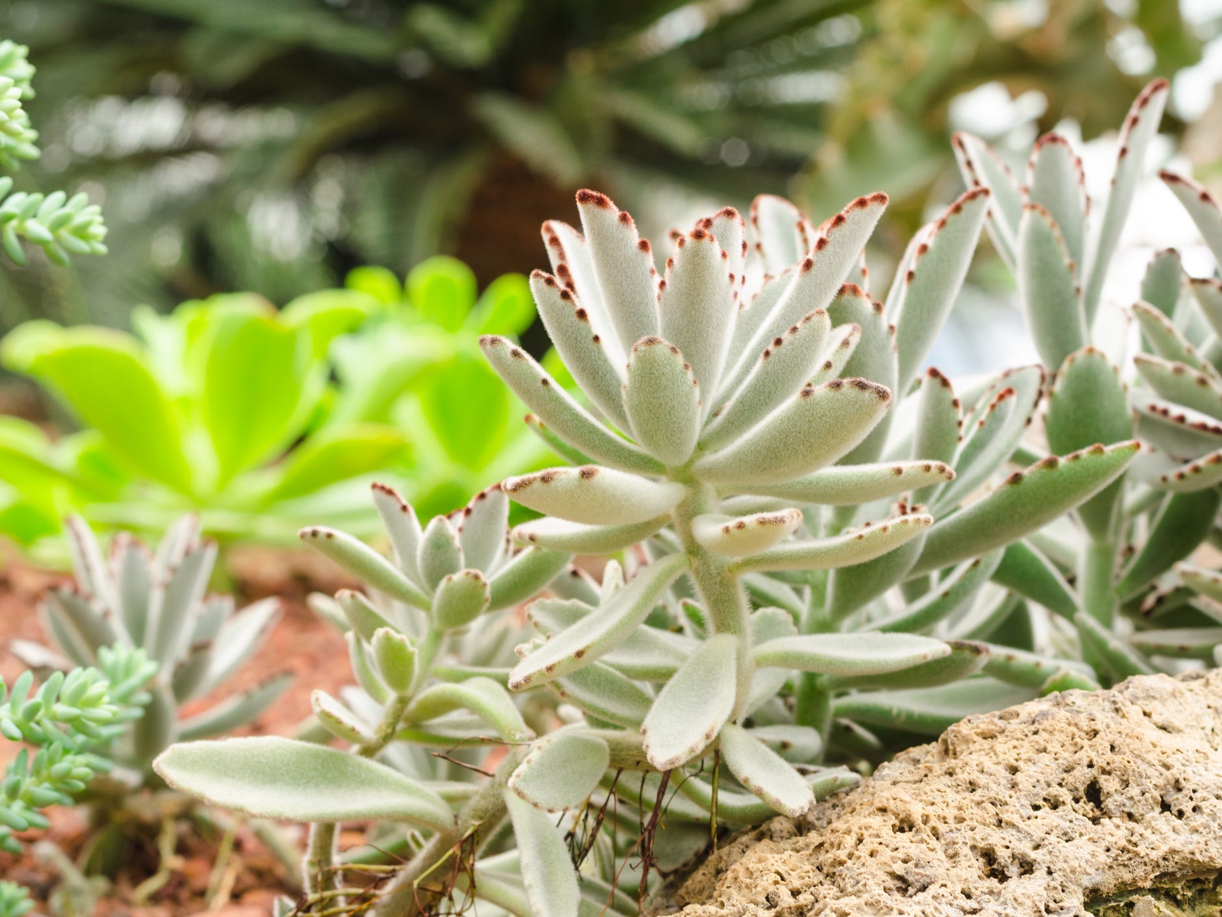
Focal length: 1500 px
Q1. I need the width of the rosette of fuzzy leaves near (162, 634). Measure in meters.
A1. My estimate is 0.075 meters.

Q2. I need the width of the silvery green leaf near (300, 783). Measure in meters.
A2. My estimate is 0.016 meters.

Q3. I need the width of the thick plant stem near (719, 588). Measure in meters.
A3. My estimate is 0.008 meters.

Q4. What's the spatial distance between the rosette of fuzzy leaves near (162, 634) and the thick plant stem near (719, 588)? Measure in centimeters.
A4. About 19.8 centimeters.

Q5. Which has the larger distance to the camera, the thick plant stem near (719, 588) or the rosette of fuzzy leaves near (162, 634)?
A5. I'd go with the rosette of fuzzy leaves.

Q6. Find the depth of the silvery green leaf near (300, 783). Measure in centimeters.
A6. Approximately 30.5 centimeters.

